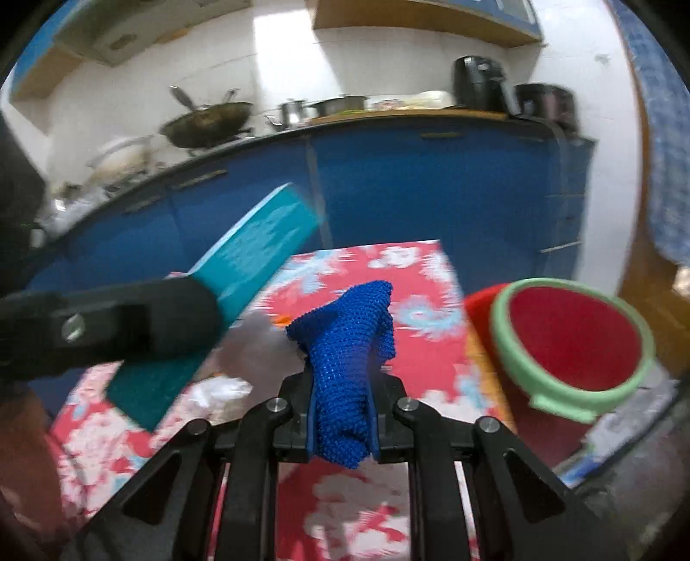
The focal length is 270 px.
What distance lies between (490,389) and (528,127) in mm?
895

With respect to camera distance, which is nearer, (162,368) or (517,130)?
(162,368)

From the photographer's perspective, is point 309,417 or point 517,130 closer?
point 309,417

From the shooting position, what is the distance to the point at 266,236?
0.257 feet

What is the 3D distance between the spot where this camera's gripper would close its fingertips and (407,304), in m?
0.19

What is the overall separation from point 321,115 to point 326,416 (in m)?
0.93

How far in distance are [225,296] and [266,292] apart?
32.9cm

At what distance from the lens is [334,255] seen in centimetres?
45.6

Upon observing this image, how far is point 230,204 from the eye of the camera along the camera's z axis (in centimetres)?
60.4

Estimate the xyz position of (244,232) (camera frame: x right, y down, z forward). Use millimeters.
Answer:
(-30, -17, 75)

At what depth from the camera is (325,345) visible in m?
0.10

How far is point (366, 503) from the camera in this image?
128 millimetres

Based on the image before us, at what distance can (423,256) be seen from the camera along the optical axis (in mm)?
400

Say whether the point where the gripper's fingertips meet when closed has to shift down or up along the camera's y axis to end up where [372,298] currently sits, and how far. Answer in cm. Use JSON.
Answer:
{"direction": "up", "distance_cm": 3.1}

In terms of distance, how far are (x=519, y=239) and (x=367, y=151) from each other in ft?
2.11

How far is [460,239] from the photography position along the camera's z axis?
76.6 cm

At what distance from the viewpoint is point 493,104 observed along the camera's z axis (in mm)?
699

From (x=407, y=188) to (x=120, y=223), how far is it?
0.83m

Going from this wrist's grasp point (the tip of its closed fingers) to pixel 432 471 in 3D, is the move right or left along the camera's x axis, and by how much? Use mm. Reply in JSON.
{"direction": "right", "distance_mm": 20}

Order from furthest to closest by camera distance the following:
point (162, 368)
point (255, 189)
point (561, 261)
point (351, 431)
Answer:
point (561, 261) > point (255, 189) > point (351, 431) > point (162, 368)

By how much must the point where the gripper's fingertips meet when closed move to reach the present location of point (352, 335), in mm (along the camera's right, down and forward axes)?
(2, -18, -26)

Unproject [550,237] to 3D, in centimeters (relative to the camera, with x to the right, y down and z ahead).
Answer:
(85.6, -20.6, 83.4)

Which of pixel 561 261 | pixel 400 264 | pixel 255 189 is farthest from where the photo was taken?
pixel 561 261

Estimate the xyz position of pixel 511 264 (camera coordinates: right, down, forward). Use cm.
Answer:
(63.6, -8.6, 85.6)

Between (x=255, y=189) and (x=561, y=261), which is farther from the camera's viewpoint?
(x=561, y=261)

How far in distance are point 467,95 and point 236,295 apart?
1.11 meters

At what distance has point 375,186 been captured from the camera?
0.65 meters
